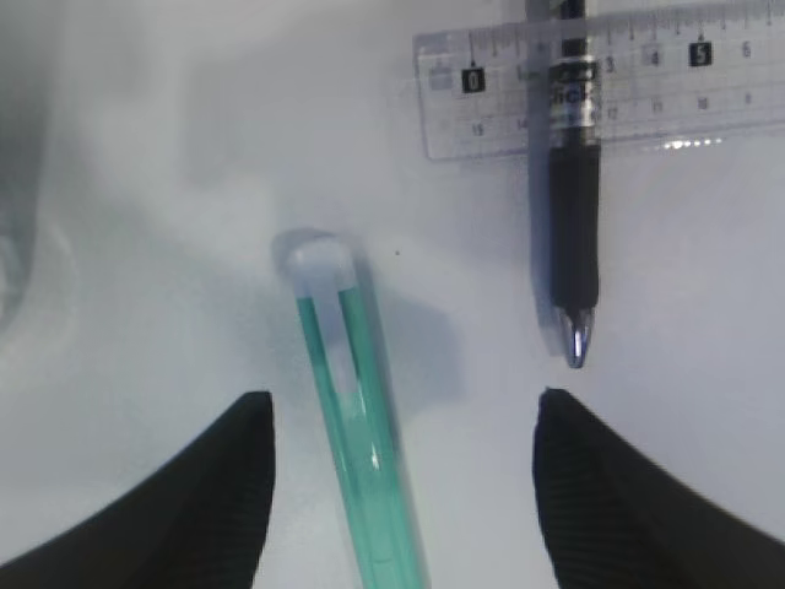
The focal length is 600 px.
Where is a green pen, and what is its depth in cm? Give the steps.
Pixel: (320, 266)
Endpoints: (325, 424), (386, 409)
Size in pixels = √((386 − 325)² + (424 − 409)²) = 63 px
True size ≈ 1.6 cm
Distance from the camera = focal length × true size ÷ size in pixels = 600 × 1.6 ÷ 63 = 15.2 cm
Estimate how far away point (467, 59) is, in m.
0.14
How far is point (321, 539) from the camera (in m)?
0.16
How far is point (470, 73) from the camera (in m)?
0.14
